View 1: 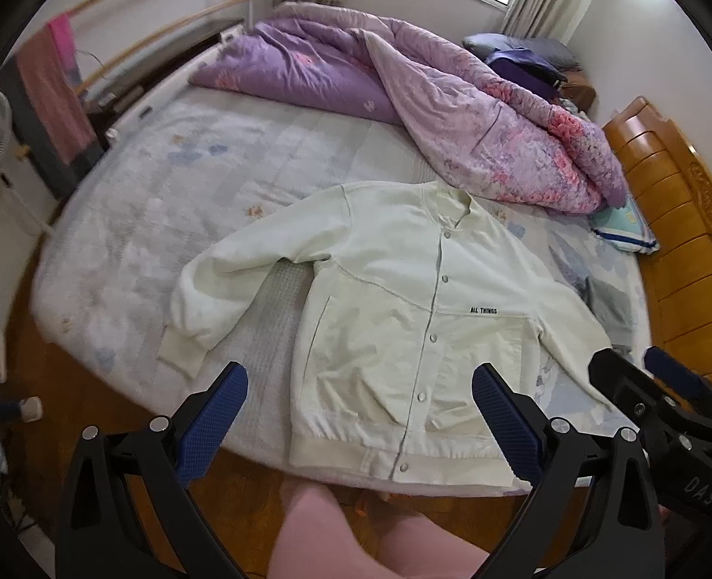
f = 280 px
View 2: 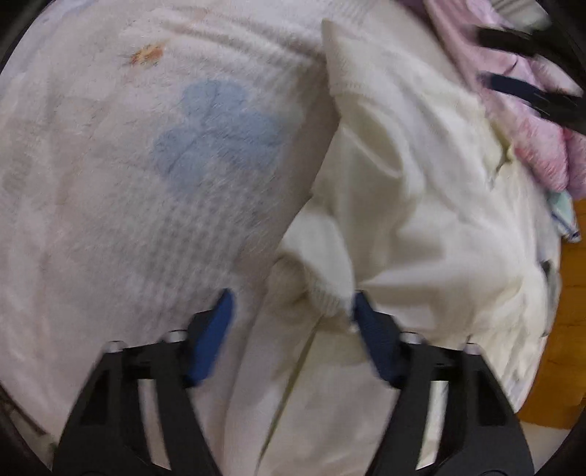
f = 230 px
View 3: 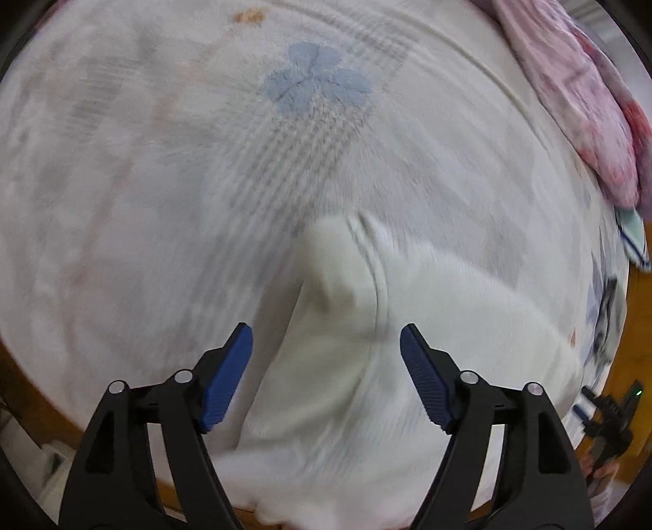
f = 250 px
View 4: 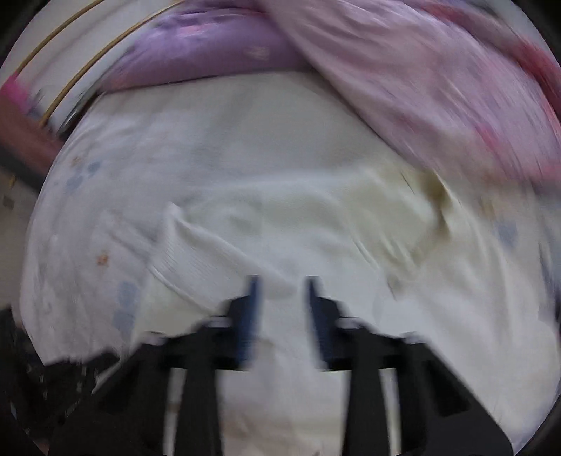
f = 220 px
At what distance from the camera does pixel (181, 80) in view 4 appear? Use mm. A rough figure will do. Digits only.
418

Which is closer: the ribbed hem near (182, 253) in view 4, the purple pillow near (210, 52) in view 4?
ribbed hem

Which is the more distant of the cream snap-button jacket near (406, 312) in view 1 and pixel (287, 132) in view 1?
pixel (287, 132) in view 1

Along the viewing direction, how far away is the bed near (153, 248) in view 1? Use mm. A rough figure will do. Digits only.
500

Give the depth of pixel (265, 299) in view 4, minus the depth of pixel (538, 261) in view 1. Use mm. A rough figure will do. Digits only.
-422

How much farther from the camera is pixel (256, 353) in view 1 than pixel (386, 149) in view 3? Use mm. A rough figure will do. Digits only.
300

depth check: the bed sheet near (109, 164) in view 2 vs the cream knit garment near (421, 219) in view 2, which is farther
cream knit garment

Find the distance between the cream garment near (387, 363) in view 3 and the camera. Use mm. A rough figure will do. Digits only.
150

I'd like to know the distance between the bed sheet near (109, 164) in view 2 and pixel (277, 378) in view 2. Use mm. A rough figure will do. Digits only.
176

